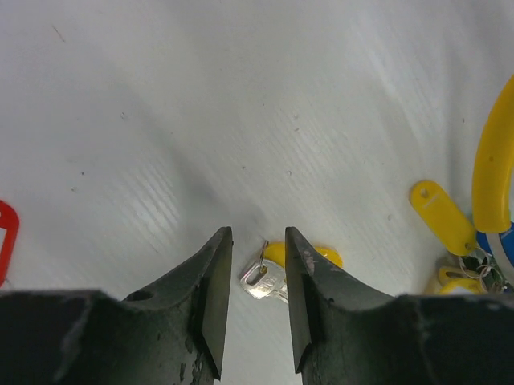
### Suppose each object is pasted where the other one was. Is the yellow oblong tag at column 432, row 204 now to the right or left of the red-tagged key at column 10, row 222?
Left.

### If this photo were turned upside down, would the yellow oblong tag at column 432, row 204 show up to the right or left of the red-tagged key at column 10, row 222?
Left.

